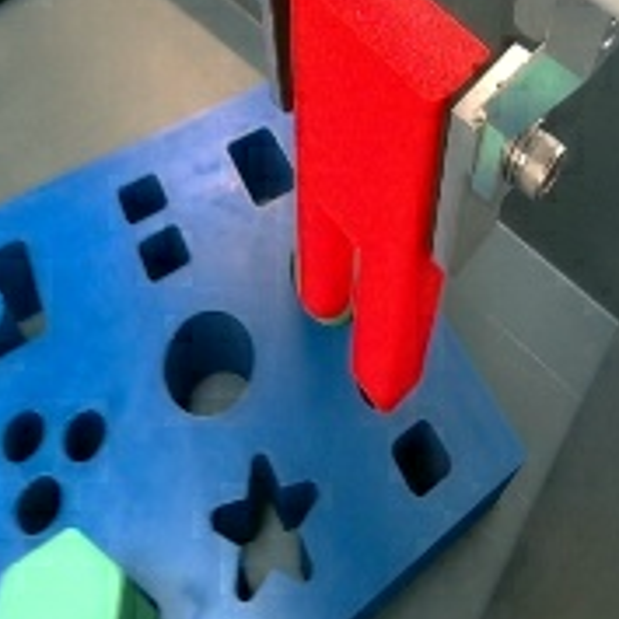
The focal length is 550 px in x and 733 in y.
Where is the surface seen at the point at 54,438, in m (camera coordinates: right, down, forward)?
(-0.111, 0.042, 0.250)

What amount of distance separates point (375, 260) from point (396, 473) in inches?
4.91

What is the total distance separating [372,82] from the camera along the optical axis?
4.35 inches

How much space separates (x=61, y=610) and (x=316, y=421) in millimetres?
115

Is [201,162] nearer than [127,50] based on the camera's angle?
Yes

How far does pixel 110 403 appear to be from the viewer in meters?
0.26

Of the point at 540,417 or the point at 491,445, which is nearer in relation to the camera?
the point at 491,445

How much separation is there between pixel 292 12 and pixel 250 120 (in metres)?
0.21

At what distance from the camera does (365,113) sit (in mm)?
117

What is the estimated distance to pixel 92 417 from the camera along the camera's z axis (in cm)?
26.0

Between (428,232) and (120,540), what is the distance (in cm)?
17.2

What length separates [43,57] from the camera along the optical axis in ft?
1.40

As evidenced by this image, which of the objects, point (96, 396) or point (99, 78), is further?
point (99, 78)

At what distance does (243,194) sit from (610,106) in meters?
0.21

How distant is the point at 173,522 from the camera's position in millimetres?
236

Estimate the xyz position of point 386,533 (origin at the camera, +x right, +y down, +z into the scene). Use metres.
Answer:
(0.033, 0.071, 0.234)

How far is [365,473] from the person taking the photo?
244 mm

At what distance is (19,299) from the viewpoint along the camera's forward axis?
0.32m

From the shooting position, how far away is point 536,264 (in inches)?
13.86

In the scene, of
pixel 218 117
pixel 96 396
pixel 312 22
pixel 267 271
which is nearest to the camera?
pixel 312 22

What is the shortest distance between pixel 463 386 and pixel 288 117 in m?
0.16

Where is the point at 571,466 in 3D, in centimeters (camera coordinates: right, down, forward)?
(13.8, 6.2, 28.2)

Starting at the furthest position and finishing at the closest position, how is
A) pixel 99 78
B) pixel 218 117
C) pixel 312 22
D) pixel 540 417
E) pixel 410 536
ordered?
pixel 99 78
pixel 218 117
pixel 540 417
pixel 410 536
pixel 312 22
